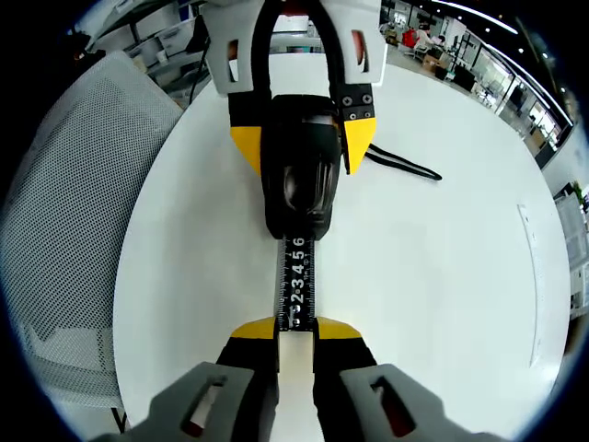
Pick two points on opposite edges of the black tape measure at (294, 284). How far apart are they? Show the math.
Actual span ≈ 2.2 cm
Edge pixels: (280, 284), (314, 284)
Span in the image = 314 − 280 = 34 px
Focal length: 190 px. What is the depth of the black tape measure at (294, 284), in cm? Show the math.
Depth = focal length × actual span / span in the image = 190 × 2.2 / 34 = 12.3 cm
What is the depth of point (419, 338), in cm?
11.2
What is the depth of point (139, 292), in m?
0.126
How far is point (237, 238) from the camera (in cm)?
14.7
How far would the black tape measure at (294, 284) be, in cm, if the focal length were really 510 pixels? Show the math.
Depth = focal length × actual span / span in the image = 510 × 2.2 / 34 = 33.0 cm
